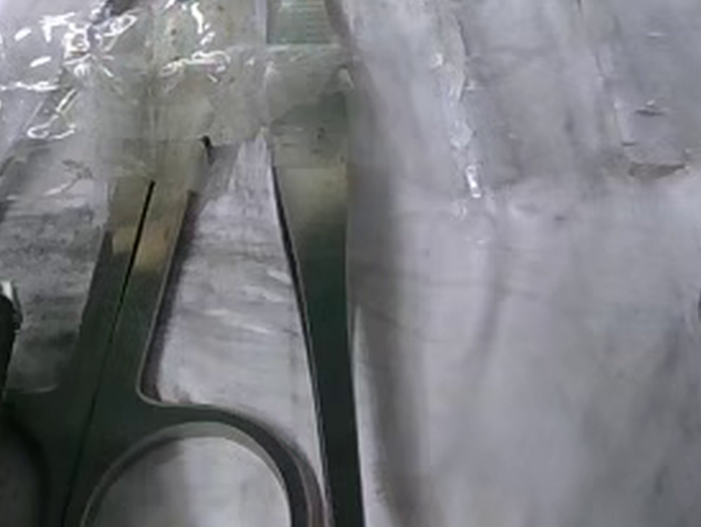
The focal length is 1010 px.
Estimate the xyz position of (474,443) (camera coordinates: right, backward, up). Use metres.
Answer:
(0.011, -0.088, -0.016)

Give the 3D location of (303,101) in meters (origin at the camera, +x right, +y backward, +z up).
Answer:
(-0.005, -0.110, 0.018)

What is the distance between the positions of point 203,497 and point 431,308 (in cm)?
2.7

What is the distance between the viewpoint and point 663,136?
0.346ft

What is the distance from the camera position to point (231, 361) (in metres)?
0.093

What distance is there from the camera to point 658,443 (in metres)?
0.088

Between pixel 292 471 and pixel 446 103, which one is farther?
pixel 446 103

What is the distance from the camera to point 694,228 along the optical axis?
0.100 metres

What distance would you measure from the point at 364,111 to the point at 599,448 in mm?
44

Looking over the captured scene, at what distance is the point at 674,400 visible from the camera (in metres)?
0.091

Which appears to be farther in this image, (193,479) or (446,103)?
(446,103)

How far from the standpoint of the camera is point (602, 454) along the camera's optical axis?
8.7 cm

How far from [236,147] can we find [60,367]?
30mm

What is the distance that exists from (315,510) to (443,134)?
0.043 meters

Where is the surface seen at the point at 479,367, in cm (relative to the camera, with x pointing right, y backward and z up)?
(1.1, -9.2, -0.9)

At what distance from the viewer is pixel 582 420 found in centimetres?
8.9

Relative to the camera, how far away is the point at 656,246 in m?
0.099

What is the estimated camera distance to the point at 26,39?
0.115 metres

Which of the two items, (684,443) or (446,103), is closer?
(684,443)
